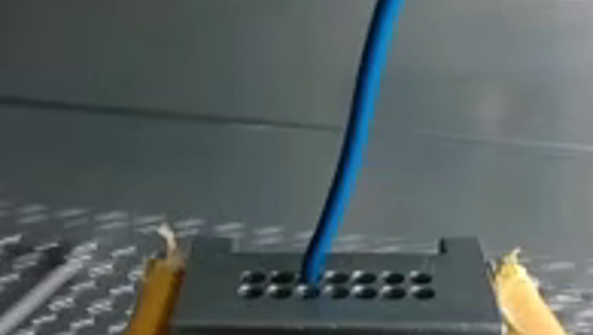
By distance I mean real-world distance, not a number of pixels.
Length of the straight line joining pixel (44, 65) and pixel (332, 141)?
14 centimeters

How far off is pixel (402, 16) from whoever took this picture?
41 centimeters

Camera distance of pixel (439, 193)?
43 centimeters

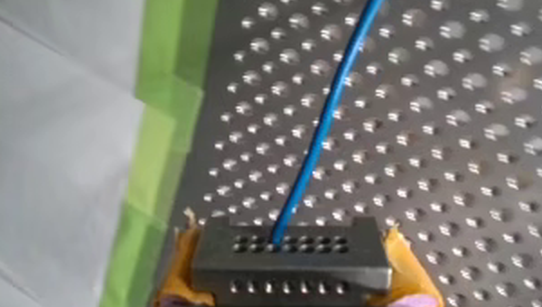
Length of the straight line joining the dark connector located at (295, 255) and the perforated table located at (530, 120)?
20 centimeters

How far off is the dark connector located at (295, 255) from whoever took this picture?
12 centimeters

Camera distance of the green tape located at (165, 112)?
36 centimeters

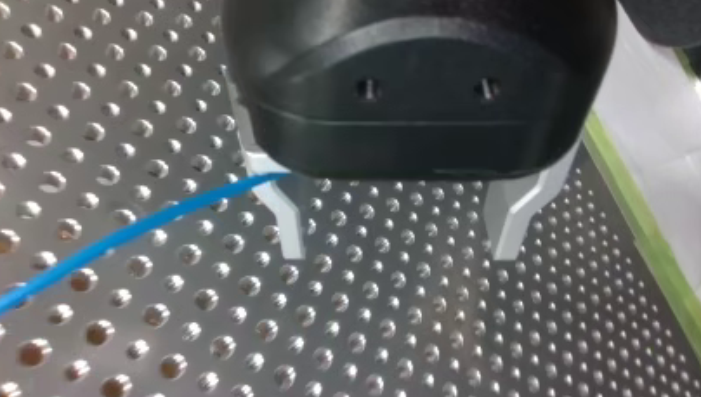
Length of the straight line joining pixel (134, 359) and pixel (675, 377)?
37 centimeters

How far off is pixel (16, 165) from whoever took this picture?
20 centimeters

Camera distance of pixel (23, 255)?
18 centimeters

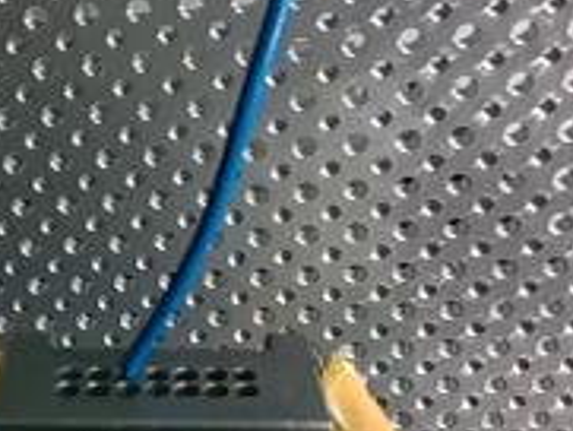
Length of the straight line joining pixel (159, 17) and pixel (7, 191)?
10 centimeters

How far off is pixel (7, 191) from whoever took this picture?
39 centimeters

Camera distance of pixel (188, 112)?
38 centimeters

